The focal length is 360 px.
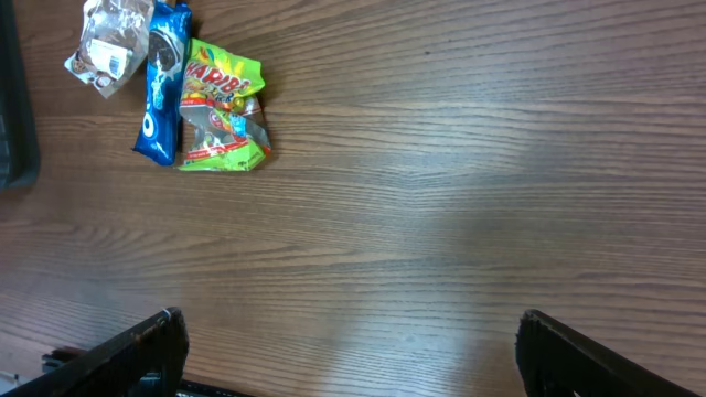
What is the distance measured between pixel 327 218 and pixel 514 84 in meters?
0.241

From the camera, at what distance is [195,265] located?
0.476 m

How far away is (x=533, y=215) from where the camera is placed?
35.1cm

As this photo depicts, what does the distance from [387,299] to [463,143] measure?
0.188 m

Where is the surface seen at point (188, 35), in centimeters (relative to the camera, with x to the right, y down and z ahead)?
(-19.4, -19.4, 42.7)

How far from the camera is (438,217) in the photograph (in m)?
0.379

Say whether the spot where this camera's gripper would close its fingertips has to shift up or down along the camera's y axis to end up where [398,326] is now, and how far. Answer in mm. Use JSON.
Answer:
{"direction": "down", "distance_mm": 111}

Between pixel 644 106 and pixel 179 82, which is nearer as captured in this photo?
pixel 644 106

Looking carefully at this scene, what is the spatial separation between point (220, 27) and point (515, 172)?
15.11 inches

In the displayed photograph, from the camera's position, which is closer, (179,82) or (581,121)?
(581,121)

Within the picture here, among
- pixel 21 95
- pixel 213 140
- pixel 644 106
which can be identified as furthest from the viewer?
pixel 21 95

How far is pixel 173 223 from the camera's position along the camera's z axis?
48.2 cm

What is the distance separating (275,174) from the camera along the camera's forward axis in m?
0.432

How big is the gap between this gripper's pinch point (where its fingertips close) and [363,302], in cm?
32.8

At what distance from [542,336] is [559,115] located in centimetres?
31.9

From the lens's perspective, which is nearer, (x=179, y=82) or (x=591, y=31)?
(x=591, y=31)

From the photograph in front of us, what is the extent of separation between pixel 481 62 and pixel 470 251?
0.632 feet

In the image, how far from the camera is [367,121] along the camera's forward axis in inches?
15.50

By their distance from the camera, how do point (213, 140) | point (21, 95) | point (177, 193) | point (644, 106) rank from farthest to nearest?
point (21, 95) > point (177, 193) > point (213, 140) > point (644, 106)

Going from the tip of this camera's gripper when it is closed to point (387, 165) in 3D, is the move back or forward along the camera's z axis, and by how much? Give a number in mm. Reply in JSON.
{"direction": "forward", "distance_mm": 296}

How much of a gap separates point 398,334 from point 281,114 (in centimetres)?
28.7

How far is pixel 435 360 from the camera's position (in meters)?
0.390

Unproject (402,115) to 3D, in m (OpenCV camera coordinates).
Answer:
(0.056, -0.087, 0.383)

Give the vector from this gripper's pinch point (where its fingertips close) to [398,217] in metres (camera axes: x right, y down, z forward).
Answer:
(0.054, -0.012, 0.296)

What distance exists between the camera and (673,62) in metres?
0.310

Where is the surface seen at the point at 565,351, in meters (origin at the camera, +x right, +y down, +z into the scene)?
(0.045, 0.032, 0.074)

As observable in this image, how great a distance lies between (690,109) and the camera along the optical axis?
30.9 cm
